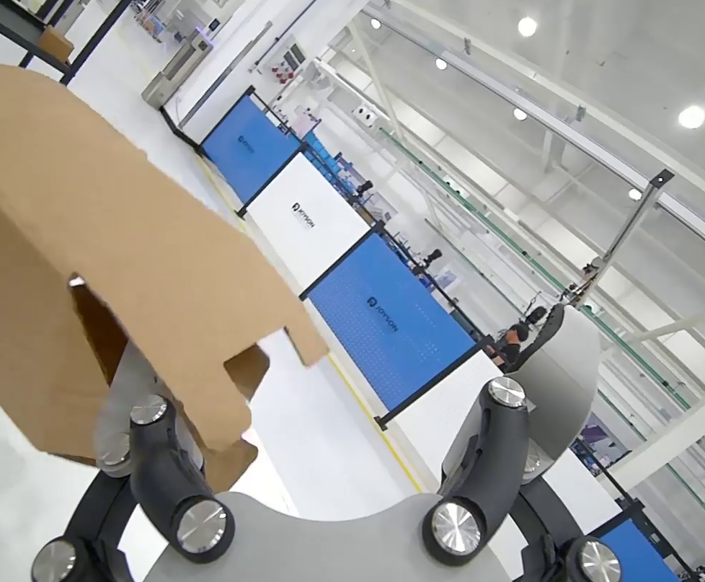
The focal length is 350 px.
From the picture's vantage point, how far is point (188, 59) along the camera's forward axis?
3.43m

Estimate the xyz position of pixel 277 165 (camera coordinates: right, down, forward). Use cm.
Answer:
(-80.0, -123.3, 346.1)

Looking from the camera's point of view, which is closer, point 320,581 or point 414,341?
point 320,581

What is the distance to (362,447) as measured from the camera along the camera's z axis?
235.1 centimetres

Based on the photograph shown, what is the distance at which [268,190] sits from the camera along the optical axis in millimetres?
3493

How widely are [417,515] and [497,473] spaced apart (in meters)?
0.02

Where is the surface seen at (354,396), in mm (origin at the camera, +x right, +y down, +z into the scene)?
(-32, 863, 2846)

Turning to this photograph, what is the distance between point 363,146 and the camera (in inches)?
208.30

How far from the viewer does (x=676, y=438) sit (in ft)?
6.83

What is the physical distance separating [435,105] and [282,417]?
5008 millimetres

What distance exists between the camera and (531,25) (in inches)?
153.58

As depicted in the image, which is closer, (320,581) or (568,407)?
(320,581)

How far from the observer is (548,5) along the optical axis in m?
3.64

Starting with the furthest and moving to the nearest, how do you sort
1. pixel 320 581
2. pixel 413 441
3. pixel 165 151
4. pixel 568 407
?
pixel 165 151 > pixel 413 441 > pixel 568 407 > pixel 320 581

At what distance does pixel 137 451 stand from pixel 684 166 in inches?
147.78

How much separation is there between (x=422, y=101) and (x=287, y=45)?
96.60 inches

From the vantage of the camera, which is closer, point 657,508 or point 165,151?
point 165,151

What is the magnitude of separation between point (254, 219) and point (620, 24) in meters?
4.14

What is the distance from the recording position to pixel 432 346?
271.2 cm

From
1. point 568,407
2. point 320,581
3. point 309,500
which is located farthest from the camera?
point 309,500

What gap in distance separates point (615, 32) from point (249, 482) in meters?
4.89

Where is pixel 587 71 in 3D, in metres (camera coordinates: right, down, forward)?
(2.589, -2.433, 3.783)

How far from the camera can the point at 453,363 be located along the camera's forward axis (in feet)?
8.64
